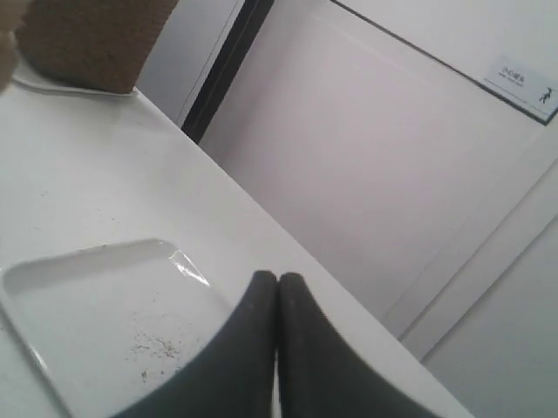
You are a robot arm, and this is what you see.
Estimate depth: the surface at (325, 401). Around 6.2 cm.
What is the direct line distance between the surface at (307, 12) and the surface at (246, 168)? 47.0 cm
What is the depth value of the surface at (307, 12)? The depth is 117.9 cm.
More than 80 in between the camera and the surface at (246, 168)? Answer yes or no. no
